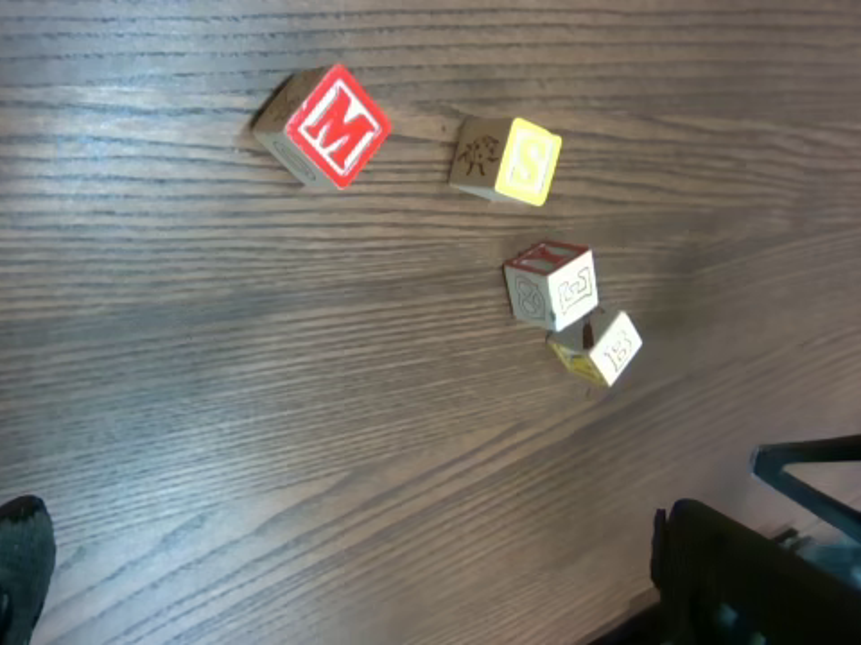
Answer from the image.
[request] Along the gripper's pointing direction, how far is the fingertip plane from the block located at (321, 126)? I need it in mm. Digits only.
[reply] 129
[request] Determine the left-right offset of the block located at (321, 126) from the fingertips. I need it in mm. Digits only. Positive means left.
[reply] 8
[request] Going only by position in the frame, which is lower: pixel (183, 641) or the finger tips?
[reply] pixel (183, 641)
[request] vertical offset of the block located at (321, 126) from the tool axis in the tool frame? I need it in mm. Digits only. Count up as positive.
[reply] 47
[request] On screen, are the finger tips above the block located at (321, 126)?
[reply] no
